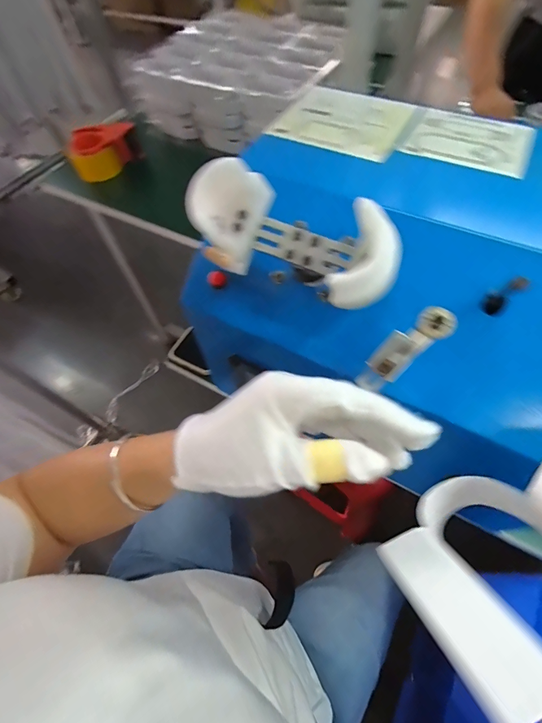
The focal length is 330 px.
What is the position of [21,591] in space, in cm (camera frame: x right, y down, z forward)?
(-15.7, 14.4, 21.0)

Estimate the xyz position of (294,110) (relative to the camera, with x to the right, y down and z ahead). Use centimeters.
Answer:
(2.6, -27.4, 36.6)

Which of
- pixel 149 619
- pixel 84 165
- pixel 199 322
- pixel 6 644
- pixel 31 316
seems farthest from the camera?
pixel 31 316

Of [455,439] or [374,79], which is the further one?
[374,79]

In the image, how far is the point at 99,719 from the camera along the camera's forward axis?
166mm

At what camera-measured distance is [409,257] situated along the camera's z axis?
26.7 centimetres

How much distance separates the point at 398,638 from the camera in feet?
1.737

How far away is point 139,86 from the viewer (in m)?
0.842

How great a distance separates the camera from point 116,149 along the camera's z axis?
79.5 cm

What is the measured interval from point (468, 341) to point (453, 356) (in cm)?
1.6

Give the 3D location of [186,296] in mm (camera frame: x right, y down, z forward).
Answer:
(-85, -65, 335)

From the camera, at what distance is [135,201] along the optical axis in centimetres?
91.2

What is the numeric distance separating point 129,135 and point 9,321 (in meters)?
1.020

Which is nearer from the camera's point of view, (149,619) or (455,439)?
(149,619)

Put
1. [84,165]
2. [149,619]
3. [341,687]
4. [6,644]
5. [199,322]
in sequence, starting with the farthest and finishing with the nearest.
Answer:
[84,165], [341,687], [199,322], [149,619], [6,644]

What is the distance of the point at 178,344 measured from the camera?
0.555m

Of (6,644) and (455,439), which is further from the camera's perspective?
(455,439)

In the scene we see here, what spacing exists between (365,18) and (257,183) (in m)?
0.455

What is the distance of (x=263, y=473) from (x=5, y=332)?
165.7cm

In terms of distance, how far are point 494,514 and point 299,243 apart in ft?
1.255

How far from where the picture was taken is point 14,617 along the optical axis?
193 millimetres

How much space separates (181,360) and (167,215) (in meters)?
0.651

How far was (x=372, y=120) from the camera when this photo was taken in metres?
0.342
